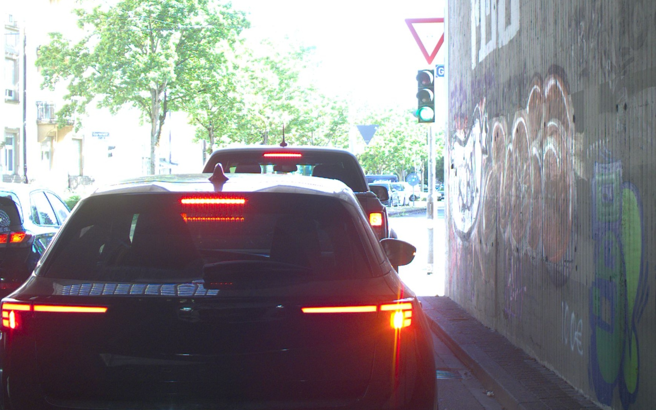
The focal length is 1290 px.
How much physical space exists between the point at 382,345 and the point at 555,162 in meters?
5.21

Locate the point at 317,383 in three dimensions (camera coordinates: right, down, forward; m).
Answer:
(-0.04, 0.64, 4.62)

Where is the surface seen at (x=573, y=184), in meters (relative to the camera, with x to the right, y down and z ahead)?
(1.72, -0.15, 9.04)

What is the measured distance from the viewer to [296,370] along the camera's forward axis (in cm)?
459

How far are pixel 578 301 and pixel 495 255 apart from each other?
12.7 ft

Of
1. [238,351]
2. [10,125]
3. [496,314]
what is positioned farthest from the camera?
[10,125]

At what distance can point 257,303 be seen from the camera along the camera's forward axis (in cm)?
459

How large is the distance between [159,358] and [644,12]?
148 inches

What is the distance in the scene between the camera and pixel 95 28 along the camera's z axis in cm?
5978

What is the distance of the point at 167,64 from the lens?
54.3 metres

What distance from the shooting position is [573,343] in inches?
354

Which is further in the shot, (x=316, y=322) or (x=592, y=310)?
(x=592, y=310)

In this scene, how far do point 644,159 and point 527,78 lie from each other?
3.86m

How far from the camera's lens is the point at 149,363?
461cm

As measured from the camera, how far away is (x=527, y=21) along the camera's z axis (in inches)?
426

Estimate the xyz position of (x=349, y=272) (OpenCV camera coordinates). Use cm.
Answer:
(8, 25, 470)

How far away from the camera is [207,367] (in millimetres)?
4549

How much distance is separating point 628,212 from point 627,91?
2.29ft

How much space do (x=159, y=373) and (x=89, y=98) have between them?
64.4m

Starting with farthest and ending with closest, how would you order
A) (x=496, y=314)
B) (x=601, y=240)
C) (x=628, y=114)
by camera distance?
(x=496, y=314)
(x=601, y=240)
(x=628, y=114)

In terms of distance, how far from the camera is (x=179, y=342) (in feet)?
15.0

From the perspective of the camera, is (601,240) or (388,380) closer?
(388,380)

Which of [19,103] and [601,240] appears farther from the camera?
[19,103]
